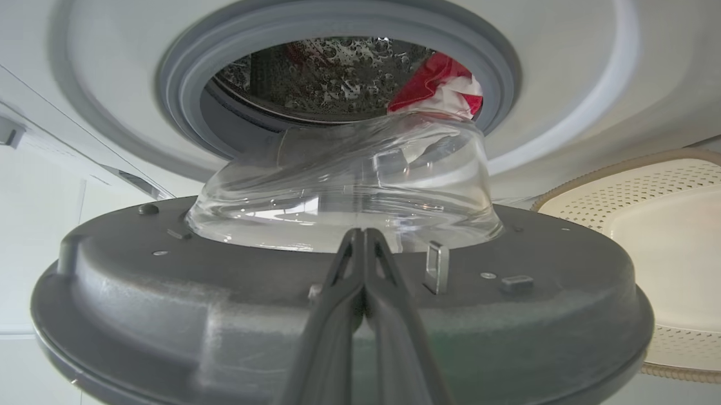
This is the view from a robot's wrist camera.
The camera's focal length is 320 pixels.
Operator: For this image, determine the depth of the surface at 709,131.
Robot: Roughly 27.1 centimeters from the viewpoint.
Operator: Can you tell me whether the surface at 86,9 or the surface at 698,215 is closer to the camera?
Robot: Should be the surface at 86,9.
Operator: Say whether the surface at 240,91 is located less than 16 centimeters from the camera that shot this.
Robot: nope
